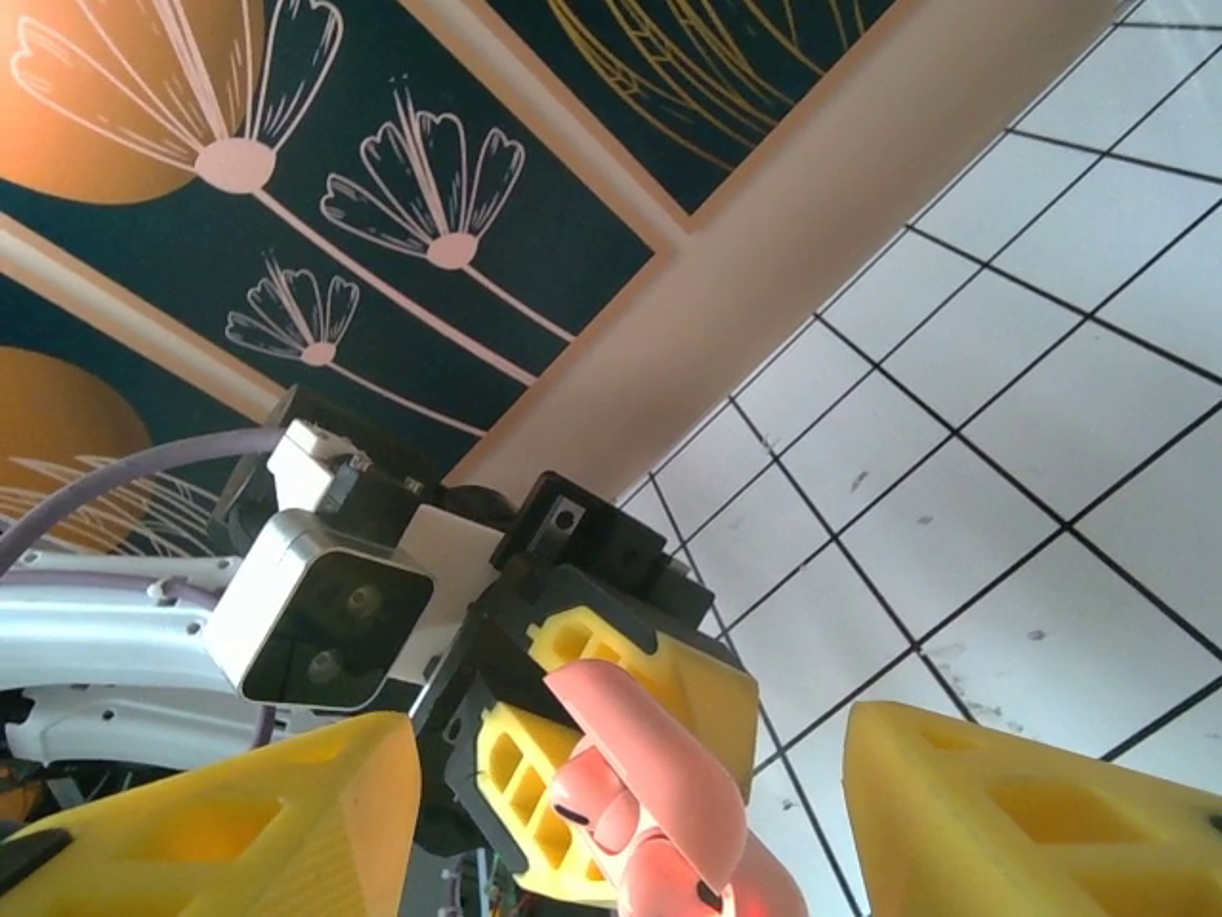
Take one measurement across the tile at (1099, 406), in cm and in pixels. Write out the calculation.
Actual size ≈ 9.5 cm
Edge pixels: (1018, 478), (1157, 356)
Apparent size = √((1157 − 1018)² + (478 − 356)²) = 185 px
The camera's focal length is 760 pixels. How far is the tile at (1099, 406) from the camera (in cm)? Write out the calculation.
Depth = focal length × actual size ÷ apparent size = 760 × 9.5 ÷ 185 = 39.0 cm
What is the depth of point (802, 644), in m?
0.472
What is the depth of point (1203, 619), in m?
0.325
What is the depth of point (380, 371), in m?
0.673
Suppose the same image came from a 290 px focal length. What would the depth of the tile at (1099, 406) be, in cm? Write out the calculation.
Depth = focal length × actual size ÷ apparent size = 290 × 9.5 ÷ 185 = 14.9 cm
